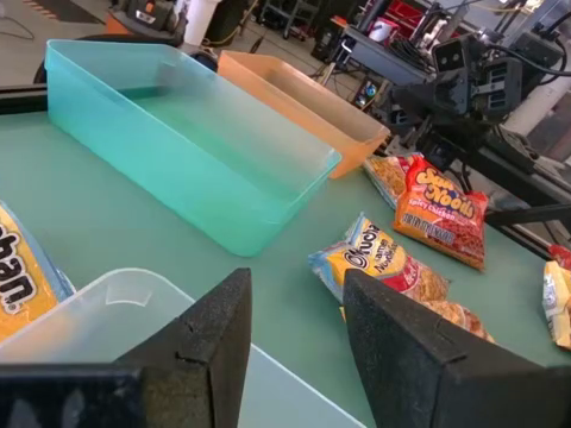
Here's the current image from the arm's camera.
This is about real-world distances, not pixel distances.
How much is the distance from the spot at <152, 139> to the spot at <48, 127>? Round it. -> Around 5 inches.
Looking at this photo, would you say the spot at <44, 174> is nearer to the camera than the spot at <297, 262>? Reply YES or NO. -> YES.
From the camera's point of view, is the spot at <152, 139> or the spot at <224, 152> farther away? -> The spot at <224, 152>, I'd say.
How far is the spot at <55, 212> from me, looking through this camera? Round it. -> I'd estimate 10 inches.
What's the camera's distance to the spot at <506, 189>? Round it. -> Roughly 43 inches from the viewpoint.
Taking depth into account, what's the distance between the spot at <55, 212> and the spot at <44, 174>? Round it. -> Looks like 2 inches.
